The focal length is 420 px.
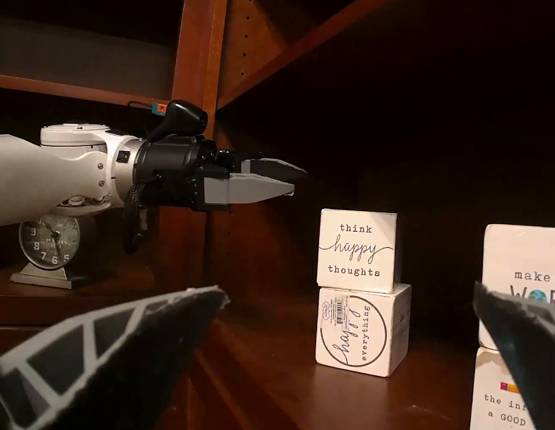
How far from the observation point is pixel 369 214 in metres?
0.390

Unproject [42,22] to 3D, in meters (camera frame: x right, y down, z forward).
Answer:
(-0.498, -0.390, 0.829)

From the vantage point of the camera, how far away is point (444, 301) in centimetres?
55.0

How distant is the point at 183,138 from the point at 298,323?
27.6 cm

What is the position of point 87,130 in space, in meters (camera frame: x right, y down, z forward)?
(-0.210, -0.091, 0.462)

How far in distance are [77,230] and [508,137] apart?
0.670 meters

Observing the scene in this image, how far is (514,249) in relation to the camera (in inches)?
8.81

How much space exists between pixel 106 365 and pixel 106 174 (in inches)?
16.33

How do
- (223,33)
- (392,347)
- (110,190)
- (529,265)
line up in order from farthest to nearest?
(223,33) → (110,190) → (392,347) → (529,265)

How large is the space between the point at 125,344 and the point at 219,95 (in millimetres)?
610

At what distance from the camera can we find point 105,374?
0.076m

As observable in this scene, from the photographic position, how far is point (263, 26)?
66.9cm

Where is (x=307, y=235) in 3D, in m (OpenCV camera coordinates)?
(0.049, 0.036, 0.727)

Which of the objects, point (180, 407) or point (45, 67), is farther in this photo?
point (45, 67)

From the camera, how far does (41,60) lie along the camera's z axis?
0.837m

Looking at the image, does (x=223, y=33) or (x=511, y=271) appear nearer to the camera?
(x=511, y=271)

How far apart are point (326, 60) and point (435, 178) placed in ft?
0.977

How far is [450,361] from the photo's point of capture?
0.416m

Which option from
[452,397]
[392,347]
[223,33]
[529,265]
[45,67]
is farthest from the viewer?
[45,67]

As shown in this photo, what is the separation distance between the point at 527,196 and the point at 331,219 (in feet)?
0.771

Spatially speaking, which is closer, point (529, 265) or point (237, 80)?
point (529, 265)

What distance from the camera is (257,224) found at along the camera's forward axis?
0.690 meters

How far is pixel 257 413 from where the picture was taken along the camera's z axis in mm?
356
